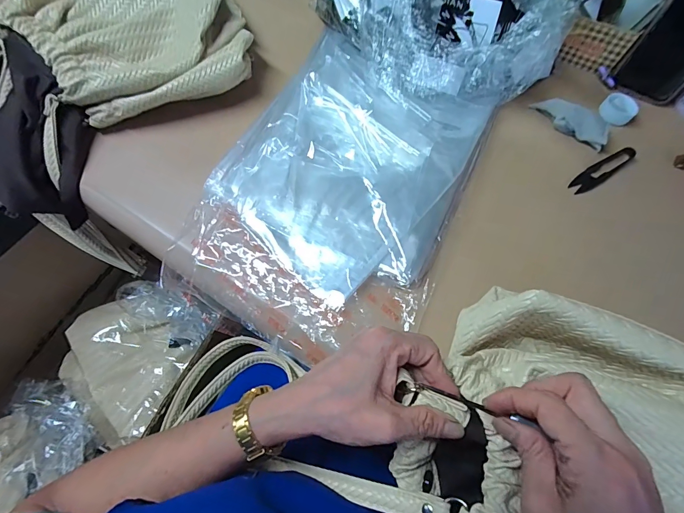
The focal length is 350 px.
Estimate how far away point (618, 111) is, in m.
0.459
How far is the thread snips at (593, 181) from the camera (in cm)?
43.3
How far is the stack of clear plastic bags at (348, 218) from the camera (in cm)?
40.0
